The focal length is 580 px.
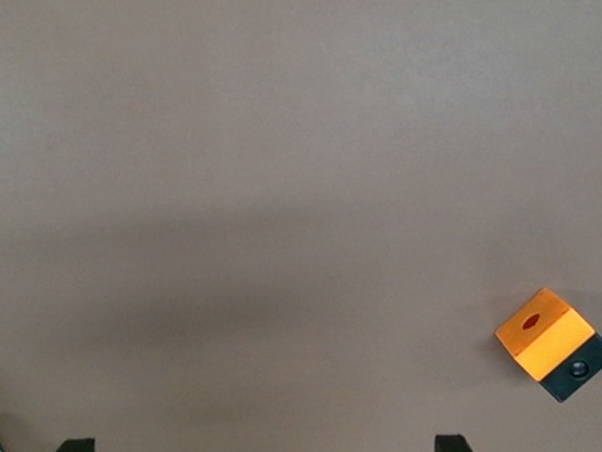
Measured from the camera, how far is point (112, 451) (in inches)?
26.00

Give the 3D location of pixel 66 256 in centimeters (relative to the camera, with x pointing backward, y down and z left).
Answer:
(-62.6, 3.4, 25.6)

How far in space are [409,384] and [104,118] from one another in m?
0.430

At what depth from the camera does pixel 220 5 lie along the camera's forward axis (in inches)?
22.43

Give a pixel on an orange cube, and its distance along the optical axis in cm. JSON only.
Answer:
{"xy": [543, 332], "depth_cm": 52.9}

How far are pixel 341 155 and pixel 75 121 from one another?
279 millimetres

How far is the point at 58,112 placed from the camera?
1.971 feet

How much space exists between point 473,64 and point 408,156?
108 mm

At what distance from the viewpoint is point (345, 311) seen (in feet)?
2.011

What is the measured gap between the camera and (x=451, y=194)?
1.915ft

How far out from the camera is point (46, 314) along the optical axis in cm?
63.9

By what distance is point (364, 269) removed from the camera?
23.77 inches

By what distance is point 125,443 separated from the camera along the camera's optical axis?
65.8 centimetres

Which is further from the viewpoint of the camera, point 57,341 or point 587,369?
point 57,341

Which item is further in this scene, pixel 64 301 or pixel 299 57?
pixel 64 301

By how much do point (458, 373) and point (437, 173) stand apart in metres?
0.218

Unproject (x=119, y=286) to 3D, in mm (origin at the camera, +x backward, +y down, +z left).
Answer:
(-627, 66, 198)

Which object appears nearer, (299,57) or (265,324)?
(299,57)
